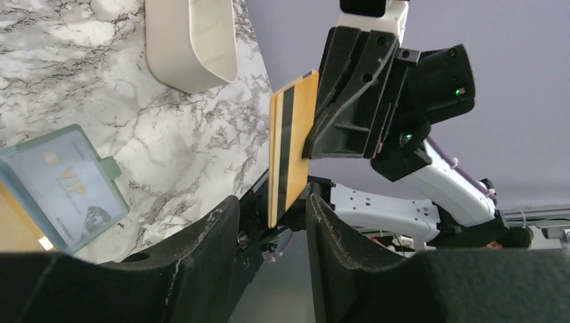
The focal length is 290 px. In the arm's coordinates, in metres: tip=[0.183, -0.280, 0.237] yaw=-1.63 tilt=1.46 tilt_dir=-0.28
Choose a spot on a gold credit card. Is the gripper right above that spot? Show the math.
Gold credit card: at (294, 101)
Where the gripper would land: (38, 239)
Offset right in the picture ≈ -0.008 m, after correcting for the viewing angle (in raw pixels, the point is right of the landing spot)
Offset up in the picture ≈ 0.053 m
Picture right, in the arm's axes = (cos(yaw), sin(yaw)) = (cos(-1.63), sin(-1.63)) = (-0.059, -0.998)
Picture up, in the arm's axes = (-sin(yaw), cos(yaw)) = (0.998, -0.059)
Move = offset right * picture right + offset up * picture up = -0.008 * (-0.059, -0.998) + 0.053 * (0.998, -0.059) = (0.053, 0.005) m
New position = tip + move = (0.183, -0.280) + (0.053, 0.005) = (0.236, -0.275) m
Length of the move = sqrt(0.053^2 + 0.005^2) = 0.053 m
Lined up (within 0.02 m)? 0.053 >= 0.02, so no
